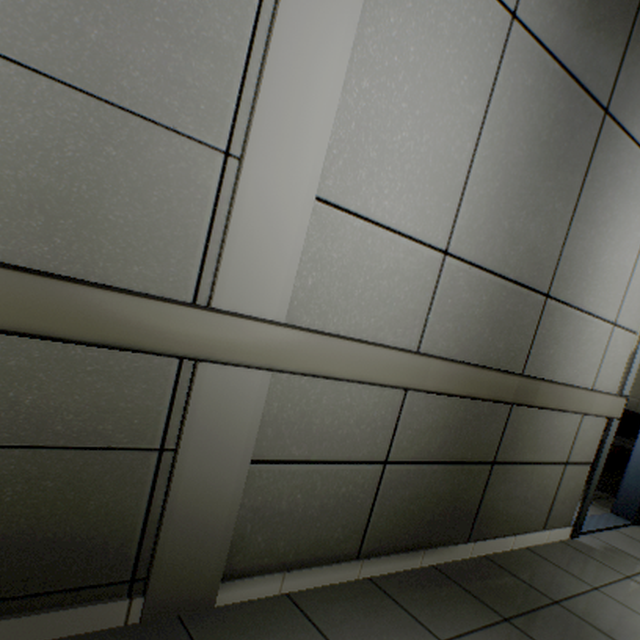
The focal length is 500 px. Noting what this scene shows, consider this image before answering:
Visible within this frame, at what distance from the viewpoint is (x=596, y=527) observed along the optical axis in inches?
159

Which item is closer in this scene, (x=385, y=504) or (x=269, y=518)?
(x=269, y=518)

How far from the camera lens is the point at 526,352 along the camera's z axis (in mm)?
2845

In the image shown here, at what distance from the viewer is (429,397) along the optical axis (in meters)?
2.42

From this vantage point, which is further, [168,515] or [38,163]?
[168,515]

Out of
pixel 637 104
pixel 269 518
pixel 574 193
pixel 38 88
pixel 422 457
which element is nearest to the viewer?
pixel 38 88

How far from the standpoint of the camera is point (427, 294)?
2275 millimetres

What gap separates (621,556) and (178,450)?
360cm

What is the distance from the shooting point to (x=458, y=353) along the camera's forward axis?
2489 mm

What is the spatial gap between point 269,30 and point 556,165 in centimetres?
170

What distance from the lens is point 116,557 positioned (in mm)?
1607

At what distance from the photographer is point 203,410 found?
5.52ft

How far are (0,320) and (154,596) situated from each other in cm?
109

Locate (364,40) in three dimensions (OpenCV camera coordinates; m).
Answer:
(0.15, -0.95, 1.85)

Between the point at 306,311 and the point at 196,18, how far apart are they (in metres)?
0.95

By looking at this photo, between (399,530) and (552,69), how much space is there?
2337 millimetres

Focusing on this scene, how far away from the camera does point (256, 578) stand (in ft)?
6.42

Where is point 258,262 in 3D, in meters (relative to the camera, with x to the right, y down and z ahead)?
(-0.21, -0.18, 1.71)

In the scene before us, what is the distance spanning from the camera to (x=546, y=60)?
245 cm

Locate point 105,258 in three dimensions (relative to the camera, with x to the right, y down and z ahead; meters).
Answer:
(-0.61, -0.17, 1.45)

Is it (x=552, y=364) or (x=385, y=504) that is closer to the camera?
(x=385, y=504)

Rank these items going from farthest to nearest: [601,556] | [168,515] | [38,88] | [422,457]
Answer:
[601,556], [422,457], [168,515], [38,88]

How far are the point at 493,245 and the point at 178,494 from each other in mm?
1825
